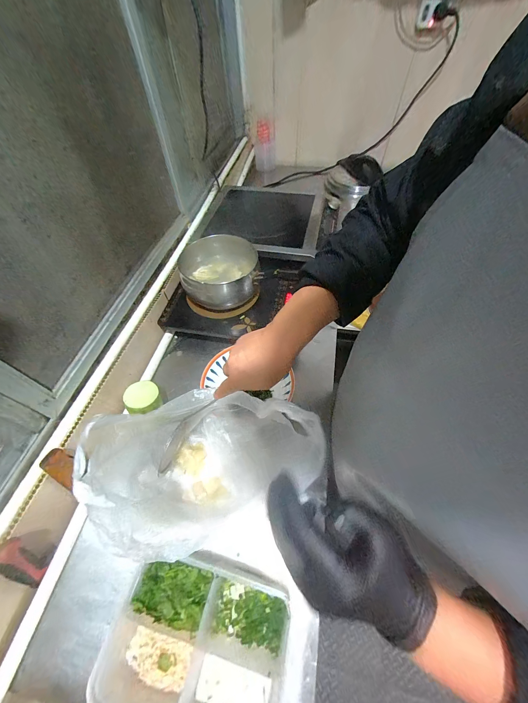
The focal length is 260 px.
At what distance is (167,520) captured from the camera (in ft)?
1.383

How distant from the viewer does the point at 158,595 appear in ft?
1.182

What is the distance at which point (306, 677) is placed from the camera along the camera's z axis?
0.348m

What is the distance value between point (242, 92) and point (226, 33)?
0.370 meters

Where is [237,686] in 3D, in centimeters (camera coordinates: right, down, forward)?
(-3.5, 44.8, 34.6)

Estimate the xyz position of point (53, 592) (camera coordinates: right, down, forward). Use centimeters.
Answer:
(-33.2, 38.0, 40.7)

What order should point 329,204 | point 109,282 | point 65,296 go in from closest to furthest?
point 65,296, point 109,282, point 329,204

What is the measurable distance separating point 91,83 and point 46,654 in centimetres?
86.8

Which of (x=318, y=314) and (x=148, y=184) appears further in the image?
(x=148, y=184)

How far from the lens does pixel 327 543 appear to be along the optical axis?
183mm

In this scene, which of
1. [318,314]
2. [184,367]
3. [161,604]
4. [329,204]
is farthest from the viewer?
[329,204]

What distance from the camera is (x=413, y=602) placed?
184mm

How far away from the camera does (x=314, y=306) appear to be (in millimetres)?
313

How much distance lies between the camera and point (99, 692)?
30.1 cm

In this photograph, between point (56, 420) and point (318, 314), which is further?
point (56, 420)

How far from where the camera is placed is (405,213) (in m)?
0.288

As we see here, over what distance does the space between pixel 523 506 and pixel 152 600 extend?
17.69 inches

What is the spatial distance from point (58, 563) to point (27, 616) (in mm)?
67

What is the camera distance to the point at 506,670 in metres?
0.166

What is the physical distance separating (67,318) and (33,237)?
13.6 centimetres

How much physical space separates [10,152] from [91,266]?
17.9 centimetres

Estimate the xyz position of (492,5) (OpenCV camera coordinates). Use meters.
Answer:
(0.750, -1.138, 0.850)

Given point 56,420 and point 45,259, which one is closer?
point 45,259
